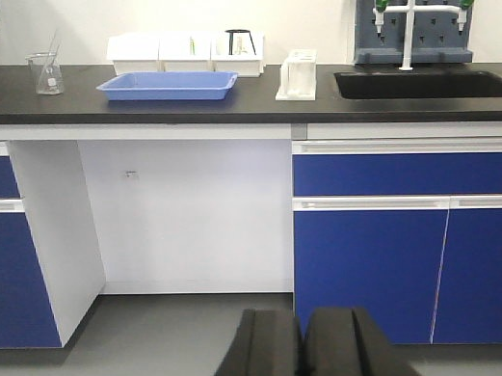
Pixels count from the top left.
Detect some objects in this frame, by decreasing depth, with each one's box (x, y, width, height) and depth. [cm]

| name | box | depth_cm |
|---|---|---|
| white plastic container | [159, 31, 54, 40] | 154.4 |
| white plastic container | [107, 33, 55, 42] | 148.5 |
| white plastic container | [211, 31, 53, 46] | 145.4 |
| blue plastic tray | [96, 71, 142, 29] | 137.6 |
| blue cabinet | [294, 210, 153, 133] | 125.4 |
| glass beaker | [26, 52, 39, 42] | 122.8 |
| white plastic container | [276, 49, 41, 51] | 117.6 |

